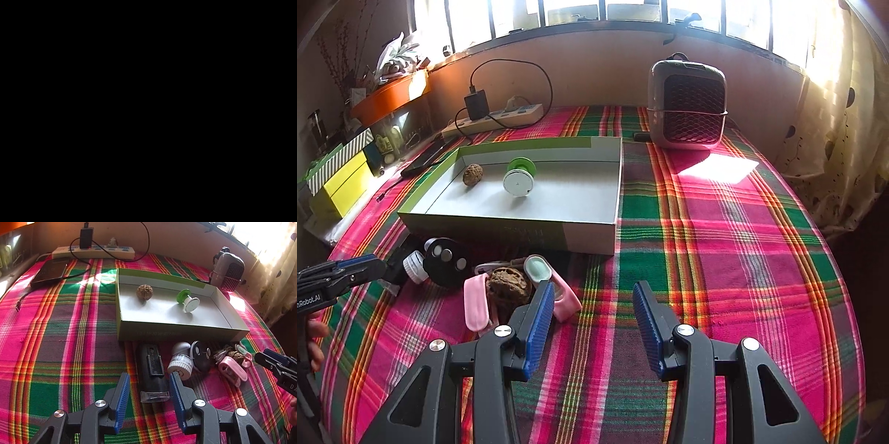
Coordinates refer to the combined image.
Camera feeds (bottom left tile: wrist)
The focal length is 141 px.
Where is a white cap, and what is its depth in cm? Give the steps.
Position in the image: (180, 365)
Edge pixels: (170, 361), (192, 371)
Span in pixels = sqrt((192 - 170)**2 + (371 - 361)**2) = 24 px
Physical span ~ 2.6 cm
Depth = focal length * physical span / span in pixels = 141 * 2.6 / 24 = 15.3 cm
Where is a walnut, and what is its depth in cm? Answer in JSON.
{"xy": [145, 292], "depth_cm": 22.5}
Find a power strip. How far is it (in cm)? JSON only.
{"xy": [94, 252], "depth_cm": 32.4}
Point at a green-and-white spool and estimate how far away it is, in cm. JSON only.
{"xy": [188, 301], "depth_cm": 23.8}
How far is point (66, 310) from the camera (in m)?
0.19
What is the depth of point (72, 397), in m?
0.12
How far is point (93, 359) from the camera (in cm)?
15.0
